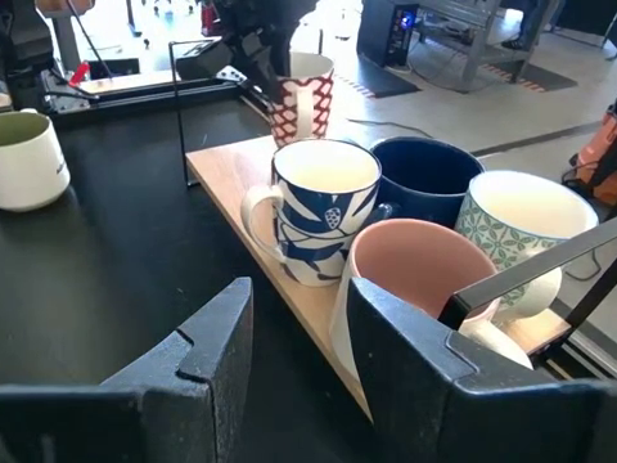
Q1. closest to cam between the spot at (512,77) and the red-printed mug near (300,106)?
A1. The red-printed mug near (300,106) is closer to the camera.

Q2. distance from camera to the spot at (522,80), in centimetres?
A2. Looks like 343 centimetres.

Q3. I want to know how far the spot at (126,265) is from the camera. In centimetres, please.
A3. The spot at (126,265) sits about 42 centimetres away.

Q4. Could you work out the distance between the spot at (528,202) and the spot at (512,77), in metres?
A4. Just about 3.67 metres.

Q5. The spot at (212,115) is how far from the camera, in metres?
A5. Approximately 0.72 metres.

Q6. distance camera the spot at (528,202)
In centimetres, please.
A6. Estimated at 31 centimetres.

